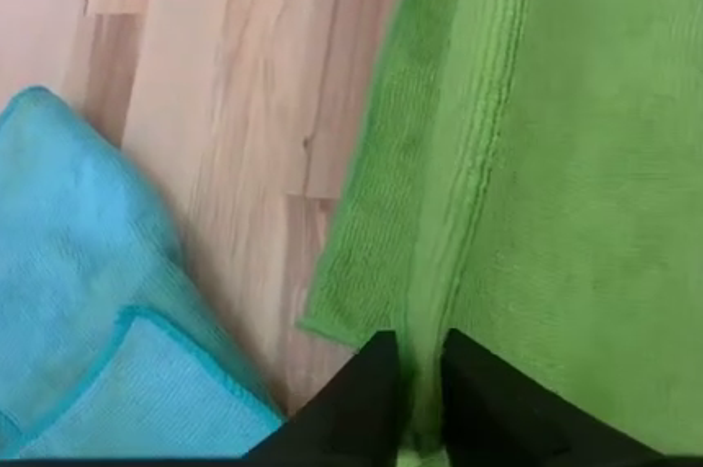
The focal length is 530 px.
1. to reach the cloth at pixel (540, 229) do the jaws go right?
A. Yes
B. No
A.
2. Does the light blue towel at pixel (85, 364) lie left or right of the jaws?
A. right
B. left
B.
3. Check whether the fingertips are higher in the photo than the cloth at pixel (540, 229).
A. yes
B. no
B.
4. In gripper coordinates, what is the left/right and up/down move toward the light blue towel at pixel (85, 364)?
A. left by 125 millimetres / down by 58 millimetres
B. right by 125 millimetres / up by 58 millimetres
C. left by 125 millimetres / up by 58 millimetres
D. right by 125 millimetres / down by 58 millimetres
A.
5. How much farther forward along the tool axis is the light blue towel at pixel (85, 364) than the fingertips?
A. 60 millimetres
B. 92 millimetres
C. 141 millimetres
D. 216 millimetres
B.
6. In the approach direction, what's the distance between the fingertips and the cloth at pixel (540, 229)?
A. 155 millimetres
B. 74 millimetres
B.
